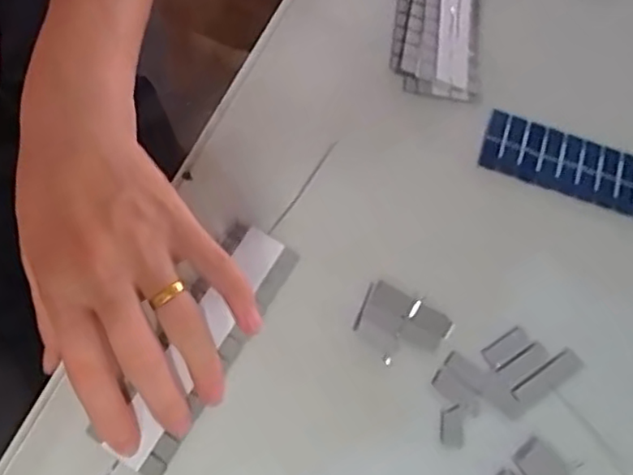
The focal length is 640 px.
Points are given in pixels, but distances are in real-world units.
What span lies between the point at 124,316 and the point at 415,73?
21.4cm

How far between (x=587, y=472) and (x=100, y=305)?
0.768ft

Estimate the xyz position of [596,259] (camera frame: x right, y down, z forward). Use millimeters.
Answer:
(141, 10, 351)

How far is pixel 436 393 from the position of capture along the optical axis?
31.9 centimetres

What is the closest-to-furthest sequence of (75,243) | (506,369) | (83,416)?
(75,243) < (83,416) < (506,369)

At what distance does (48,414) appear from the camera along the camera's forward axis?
28.5 centimetres

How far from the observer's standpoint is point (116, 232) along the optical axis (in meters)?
0.26

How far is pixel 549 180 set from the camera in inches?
14.48

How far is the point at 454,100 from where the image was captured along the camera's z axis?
1.219 feet

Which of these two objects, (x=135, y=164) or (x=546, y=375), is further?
(x=546, y=375)

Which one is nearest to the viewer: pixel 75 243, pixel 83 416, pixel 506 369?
pixel 75 243

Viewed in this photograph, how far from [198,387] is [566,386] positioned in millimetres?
177

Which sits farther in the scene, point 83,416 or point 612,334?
point 612,334

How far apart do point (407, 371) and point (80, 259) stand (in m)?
0.16

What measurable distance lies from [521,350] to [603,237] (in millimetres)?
77

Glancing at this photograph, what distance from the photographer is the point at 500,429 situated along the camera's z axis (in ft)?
1.05

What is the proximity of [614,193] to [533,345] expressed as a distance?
106 millimetres

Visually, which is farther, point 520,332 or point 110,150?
point 520,332

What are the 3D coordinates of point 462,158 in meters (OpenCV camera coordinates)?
(0.078, -0.044, 0.362)

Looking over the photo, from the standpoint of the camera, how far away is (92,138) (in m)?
0.27

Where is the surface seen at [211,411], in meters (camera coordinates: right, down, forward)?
(-0.049, 0.080, 0.295)

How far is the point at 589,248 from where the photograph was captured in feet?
1.15

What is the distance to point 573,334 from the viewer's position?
33.6 centimetres
